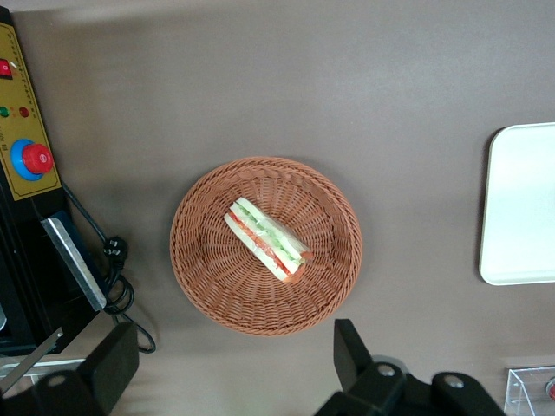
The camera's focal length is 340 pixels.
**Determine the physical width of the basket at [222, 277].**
about 29.1cm

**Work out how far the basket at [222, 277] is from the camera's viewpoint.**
about 57.3cm

